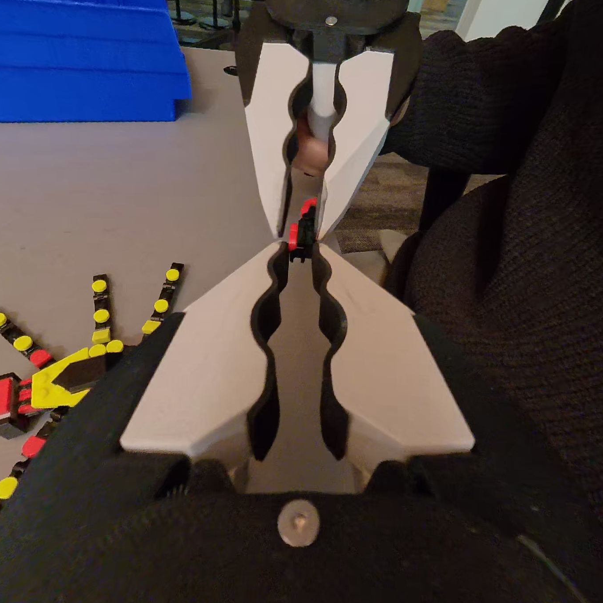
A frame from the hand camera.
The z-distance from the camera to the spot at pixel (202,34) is 237.5 cm.
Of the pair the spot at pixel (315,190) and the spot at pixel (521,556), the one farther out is the spot at pixel (315,190).
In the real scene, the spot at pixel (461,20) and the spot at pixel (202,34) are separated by 192.1 cm, point to point.
